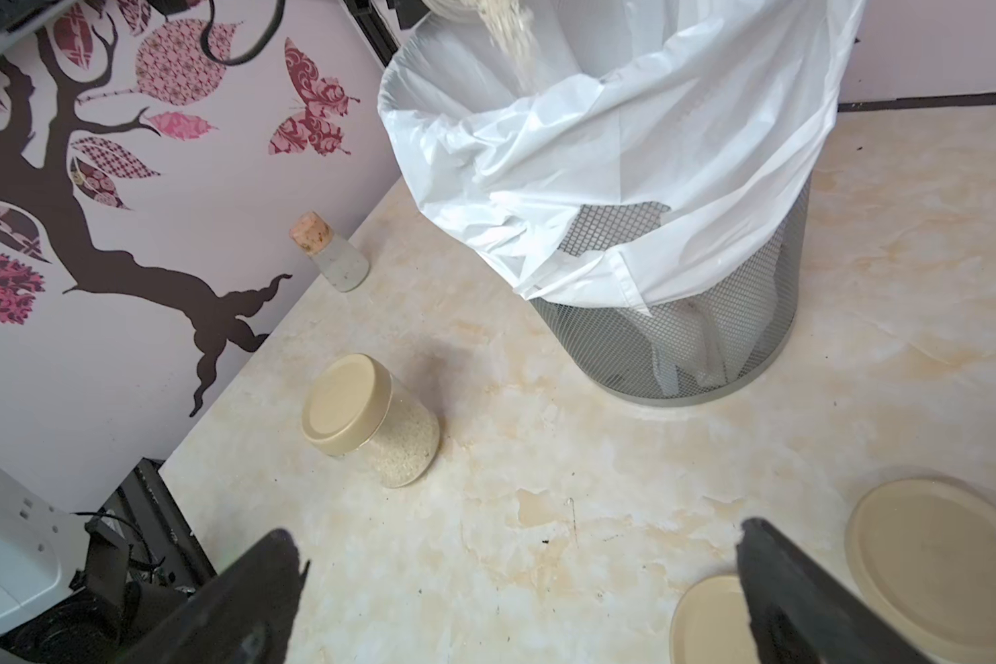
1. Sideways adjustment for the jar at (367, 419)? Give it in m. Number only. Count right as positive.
-0.129
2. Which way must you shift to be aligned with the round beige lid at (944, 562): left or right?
right
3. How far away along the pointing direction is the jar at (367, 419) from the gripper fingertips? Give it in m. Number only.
0.230
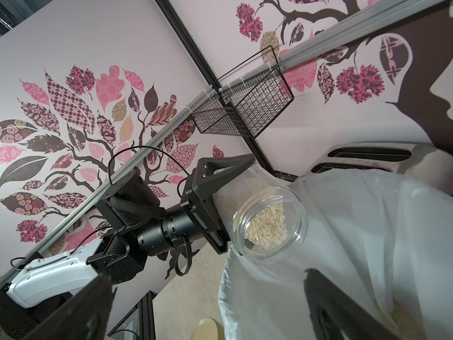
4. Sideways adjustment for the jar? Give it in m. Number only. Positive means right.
+0.054
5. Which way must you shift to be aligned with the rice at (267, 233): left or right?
right
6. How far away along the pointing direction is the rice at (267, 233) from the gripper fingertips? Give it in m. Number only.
0.090
